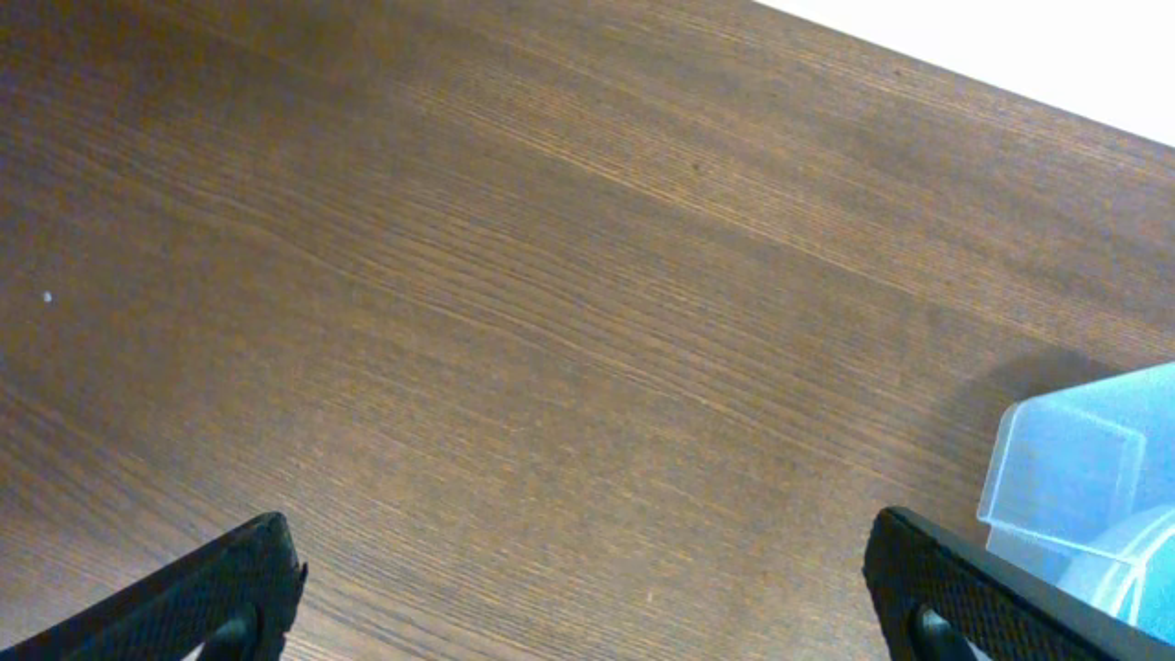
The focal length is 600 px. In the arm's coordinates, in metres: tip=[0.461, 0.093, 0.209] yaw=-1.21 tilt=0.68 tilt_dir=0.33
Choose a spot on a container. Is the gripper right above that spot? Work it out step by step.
Container: at (1078, 489)
Spot straight below the gripper: (576, 493)
Offset right in the picture ≈ 0.260 m
Offset up in the picture ≈ 0.003 m
Picture right, in the arm's axes = (cos(yaw), sin(yaw)) = (cos(-1.21), sin(-1.21)) = (0.353, -0.936)
Picture up, in the arm's axes = (-sin(yaw), cos(yaw)) = (0.936, 0.353)
Move = offset right · picture right + offset up · picture up = 0.260 · (0.353, -0.936) + 0.003 · (0.936, 0.353) = (0.095, -0.242) m
Target = tip + move = (0.461, 0.093) + (0.095, -0.242) = (0.556, -0.149) m
Distance to move = √(0.095² + (-0.242)²) = 0.260 m
Lined up (within 0.02 m)? 0.260 ≥ 0.02, so no
